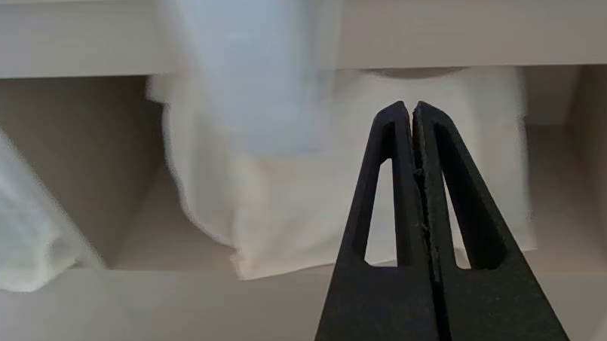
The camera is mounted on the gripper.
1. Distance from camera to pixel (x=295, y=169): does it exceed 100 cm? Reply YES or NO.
NO
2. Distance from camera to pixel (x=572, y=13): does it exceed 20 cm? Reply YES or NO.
YES
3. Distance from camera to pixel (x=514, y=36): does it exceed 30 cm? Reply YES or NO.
YES
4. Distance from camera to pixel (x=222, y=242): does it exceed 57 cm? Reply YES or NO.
YES
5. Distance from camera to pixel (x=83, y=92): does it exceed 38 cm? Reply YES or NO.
YES
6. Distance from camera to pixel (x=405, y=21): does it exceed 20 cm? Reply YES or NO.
YES
